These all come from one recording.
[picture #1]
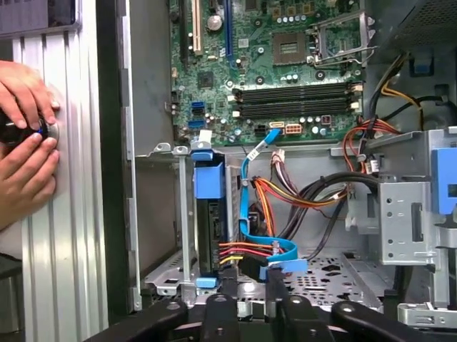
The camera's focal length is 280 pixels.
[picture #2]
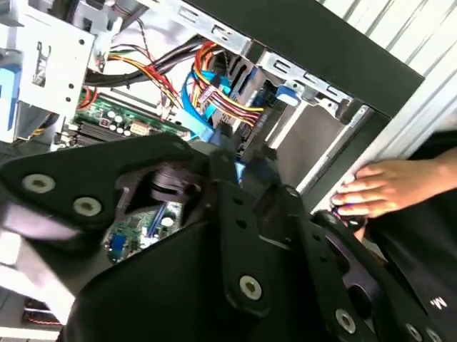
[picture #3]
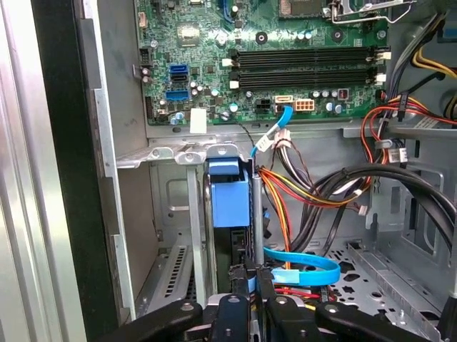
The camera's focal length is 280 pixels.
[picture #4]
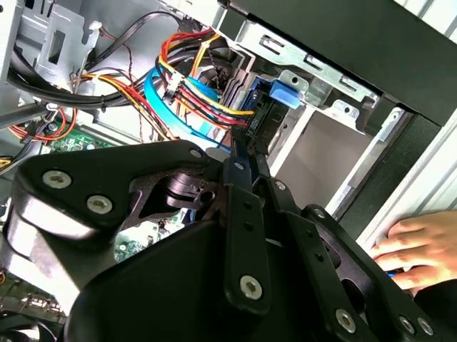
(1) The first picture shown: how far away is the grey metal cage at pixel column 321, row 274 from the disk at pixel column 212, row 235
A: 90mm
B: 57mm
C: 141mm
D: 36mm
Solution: C
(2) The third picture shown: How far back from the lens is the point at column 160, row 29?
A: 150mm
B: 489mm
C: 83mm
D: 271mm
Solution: D
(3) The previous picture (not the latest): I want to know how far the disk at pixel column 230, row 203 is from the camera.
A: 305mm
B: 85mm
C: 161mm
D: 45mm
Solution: C
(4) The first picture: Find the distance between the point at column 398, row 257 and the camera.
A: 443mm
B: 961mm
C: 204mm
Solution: C
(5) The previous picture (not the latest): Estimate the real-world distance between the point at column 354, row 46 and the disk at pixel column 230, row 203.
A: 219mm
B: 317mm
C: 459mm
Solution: A
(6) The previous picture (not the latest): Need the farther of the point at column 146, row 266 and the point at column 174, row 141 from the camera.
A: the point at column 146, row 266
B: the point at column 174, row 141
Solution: B
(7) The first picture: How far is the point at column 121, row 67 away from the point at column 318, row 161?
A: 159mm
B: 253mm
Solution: B
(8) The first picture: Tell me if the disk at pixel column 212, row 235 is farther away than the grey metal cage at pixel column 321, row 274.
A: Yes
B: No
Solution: B
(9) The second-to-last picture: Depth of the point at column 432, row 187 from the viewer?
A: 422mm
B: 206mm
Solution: B
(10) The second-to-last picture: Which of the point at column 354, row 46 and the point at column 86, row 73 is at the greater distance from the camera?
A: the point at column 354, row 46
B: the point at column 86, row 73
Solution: A
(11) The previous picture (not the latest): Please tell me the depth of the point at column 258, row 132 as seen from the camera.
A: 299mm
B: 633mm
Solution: A
